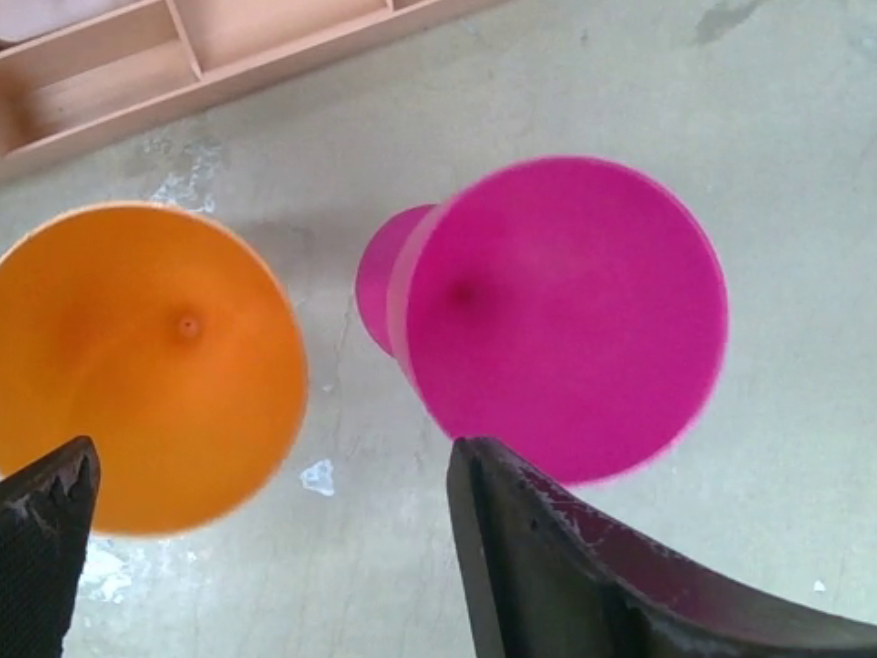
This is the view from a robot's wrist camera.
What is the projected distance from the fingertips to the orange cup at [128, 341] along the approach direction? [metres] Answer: about 0.101 metres
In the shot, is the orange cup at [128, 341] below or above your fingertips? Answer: above
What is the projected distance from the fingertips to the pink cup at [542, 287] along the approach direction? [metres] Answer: about 0.102 metres
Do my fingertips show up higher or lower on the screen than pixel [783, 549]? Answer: higher
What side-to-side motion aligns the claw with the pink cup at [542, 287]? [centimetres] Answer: 7.8 centimetres to the right
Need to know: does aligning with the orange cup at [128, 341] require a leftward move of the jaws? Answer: yes
